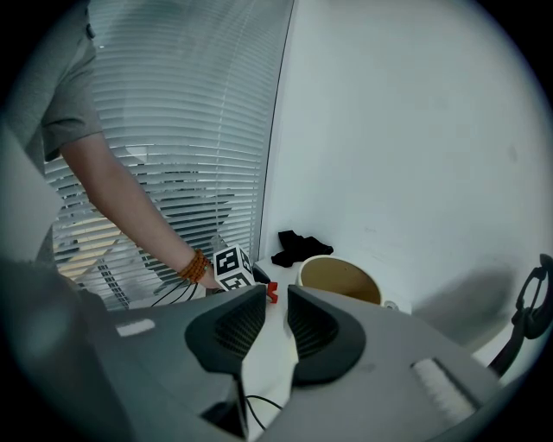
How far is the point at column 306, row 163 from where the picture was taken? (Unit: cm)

64.9

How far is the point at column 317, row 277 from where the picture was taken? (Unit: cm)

30.6

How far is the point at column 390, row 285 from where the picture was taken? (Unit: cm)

42.3

